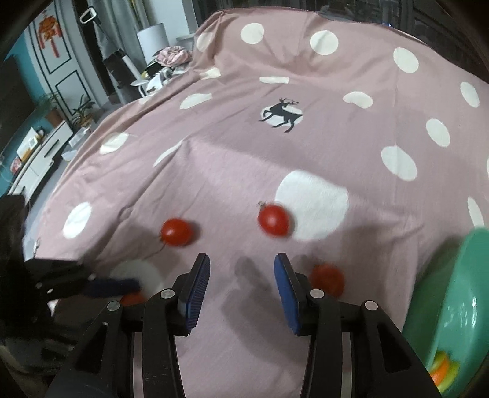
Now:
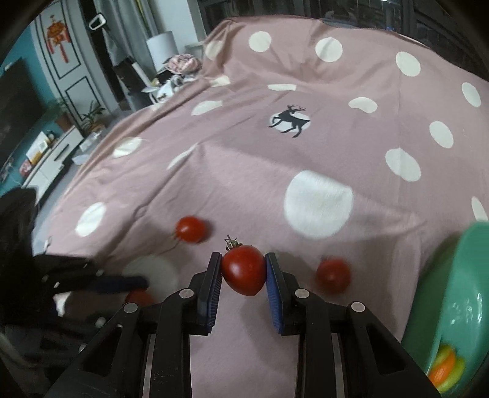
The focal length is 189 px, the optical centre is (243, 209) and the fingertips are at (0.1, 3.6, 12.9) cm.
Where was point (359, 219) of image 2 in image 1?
[355, 220]
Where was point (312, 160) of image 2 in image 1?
[304, 157]
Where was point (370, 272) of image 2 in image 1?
[365, 275]
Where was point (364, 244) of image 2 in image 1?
[360, 246]
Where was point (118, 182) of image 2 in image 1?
[104, 181]
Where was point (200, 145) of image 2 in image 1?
[187, 141]
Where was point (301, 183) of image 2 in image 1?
[294, 182]
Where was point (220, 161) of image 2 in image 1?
[207, 158]
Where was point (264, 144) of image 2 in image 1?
[255, 139]
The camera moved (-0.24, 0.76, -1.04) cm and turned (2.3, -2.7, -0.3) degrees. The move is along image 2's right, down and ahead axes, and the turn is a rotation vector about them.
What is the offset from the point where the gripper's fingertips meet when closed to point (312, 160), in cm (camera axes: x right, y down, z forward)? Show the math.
In image 1: (304, 157)
Lens distortion: small
With the camera's turn undone = (304, 157) rotated by (-2.3, 2.7, 0.3) degrees = (314, 165)
Parallax in y = 165 − 160 = 5 px, too small to triangulate
Estimated depth ≈ 22.6 cm
Right of the camera ≈ 8.9 cm
Down from the camera ≈ -6.3 cm
Offset = (right, down, depth) − fingertips = (8.9, -6.3, 22.6) − (0.1, 3.6, 12.9) = (8.8, -9.9, 9.7) cm
If I closed now, would that point be between the fingertips? no
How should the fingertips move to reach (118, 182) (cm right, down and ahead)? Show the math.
In image 1: (104, 181)
Lens distortion: too large to triangulate
Estimated depth ≈ 27.0 cm
Right of the camera ≈ -21.3 cm
Down from the camera ≈ -4.5 cm
Offset = (right, down, depth) − fingertips = (-21.3, -4.5, 27.0) − (0.1, 3.6, 12.9) = (-21.4, -8.1, 14.1) cm
If I closed now, would that point be between the fingertips? no
